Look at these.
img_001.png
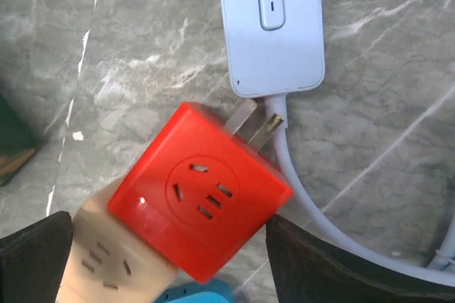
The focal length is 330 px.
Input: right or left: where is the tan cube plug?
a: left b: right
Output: a: left
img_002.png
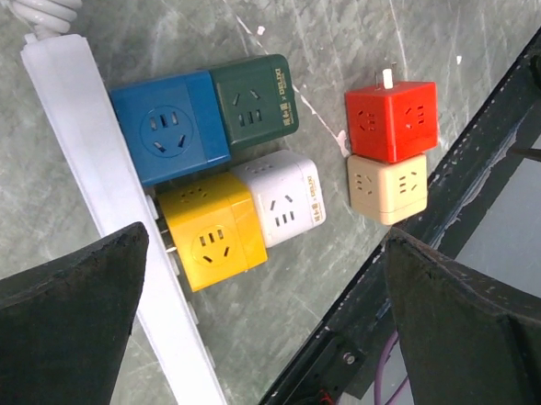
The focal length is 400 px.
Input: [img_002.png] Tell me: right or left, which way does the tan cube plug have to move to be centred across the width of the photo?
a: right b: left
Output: b: left
